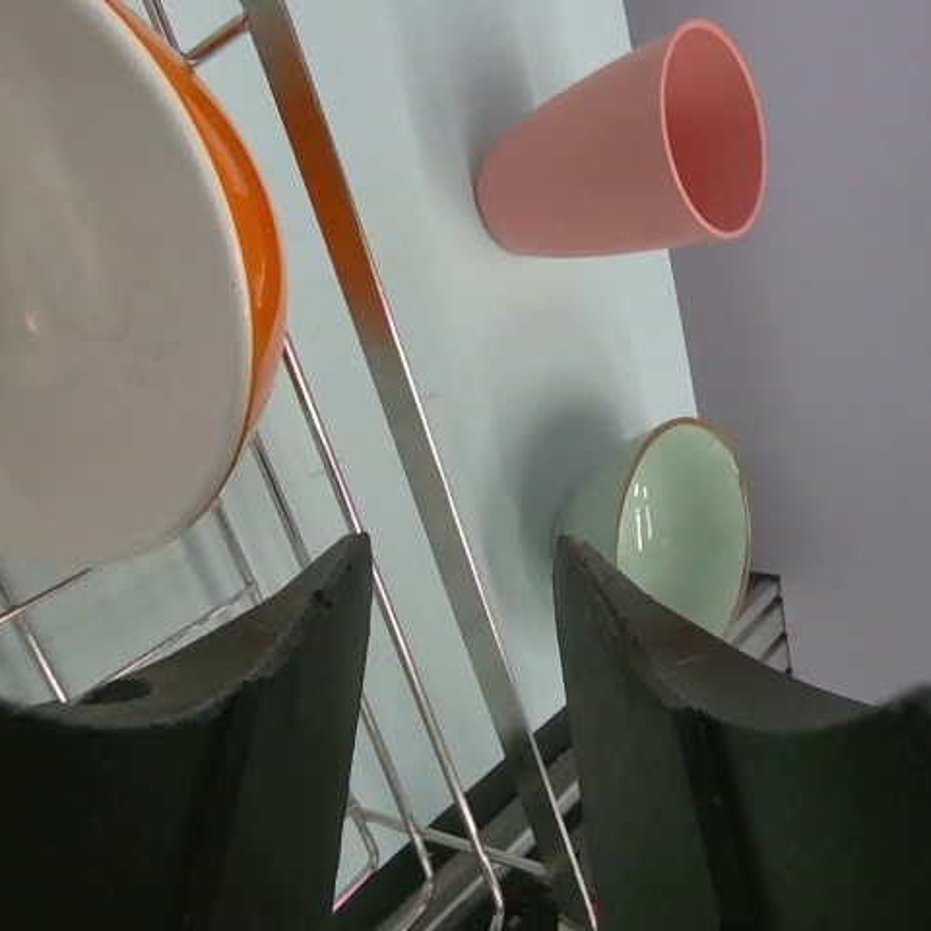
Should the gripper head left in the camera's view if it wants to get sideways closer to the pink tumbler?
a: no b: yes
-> a
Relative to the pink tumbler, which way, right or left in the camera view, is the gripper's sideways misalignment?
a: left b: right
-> a
